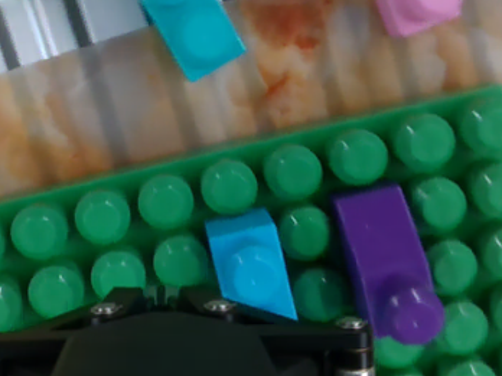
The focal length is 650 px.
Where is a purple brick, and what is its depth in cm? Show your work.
Pixel: (398, 303)
Edges: (361, 193), (412, 343)
Size in the image = √((412 - 361)² + (343 - 193)²) = 158 px
True size ≈ 7.0 cm
Depth = focal length × true size / size in the image = 650 × 7.0 / 158 = 28.8 cm
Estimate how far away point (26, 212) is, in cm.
31.7
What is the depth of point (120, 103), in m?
0.35
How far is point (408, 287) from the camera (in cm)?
29.4
